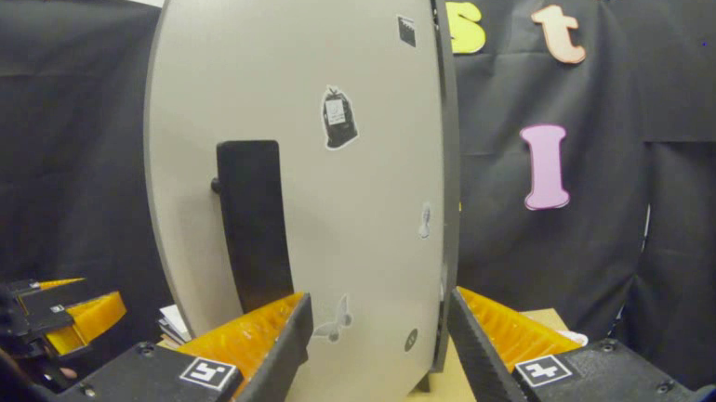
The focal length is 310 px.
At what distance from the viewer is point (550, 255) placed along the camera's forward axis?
2.520 ft

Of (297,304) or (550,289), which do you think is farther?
(550,289)

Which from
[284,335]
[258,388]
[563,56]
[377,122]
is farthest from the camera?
[563,56]

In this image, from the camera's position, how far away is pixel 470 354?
10.3 centimetres

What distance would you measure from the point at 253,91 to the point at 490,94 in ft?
2.80

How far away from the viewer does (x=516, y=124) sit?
2.544 ft

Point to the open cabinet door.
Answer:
(296,164)

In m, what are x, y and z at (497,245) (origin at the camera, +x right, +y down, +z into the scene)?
(0.416, 0.158, 0.813)

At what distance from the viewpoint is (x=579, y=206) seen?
2.383 feet

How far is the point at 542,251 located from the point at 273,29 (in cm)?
92.8

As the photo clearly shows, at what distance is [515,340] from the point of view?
93 mm

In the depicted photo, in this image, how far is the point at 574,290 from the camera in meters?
0.75

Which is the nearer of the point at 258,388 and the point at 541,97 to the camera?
the point at 258,388

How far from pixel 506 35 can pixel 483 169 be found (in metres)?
0.54

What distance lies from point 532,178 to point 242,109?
850mm

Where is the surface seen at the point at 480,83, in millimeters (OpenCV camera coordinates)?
(381, -414, 804)

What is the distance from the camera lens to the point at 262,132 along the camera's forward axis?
0.515 ft

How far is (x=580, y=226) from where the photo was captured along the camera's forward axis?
0.73 metres
